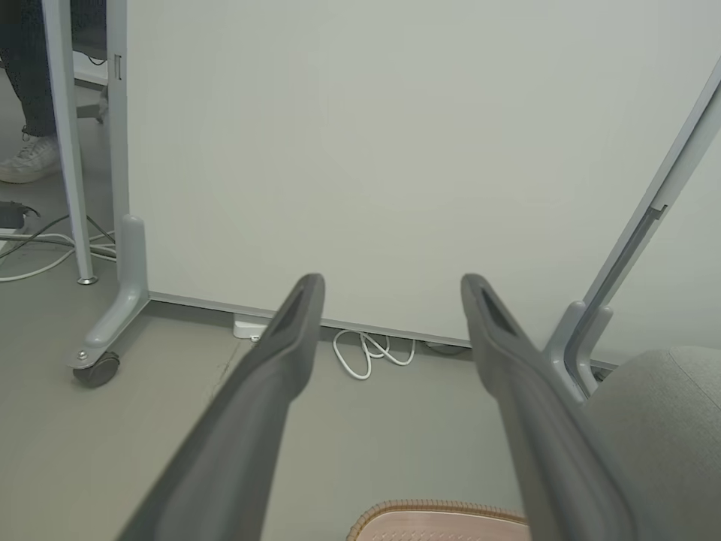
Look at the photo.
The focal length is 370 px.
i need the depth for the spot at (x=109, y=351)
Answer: Estimated at 0.699 metres.
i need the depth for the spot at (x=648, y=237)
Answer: Estimated at 0.722 metres.
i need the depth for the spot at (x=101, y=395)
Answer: Estimated at 0.672 metres.
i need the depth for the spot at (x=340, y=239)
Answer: Estimated at 0.737 metres.
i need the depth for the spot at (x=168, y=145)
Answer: Estimated at 0.654 metres.
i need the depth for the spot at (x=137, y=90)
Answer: Estimated at 0.611 metres.
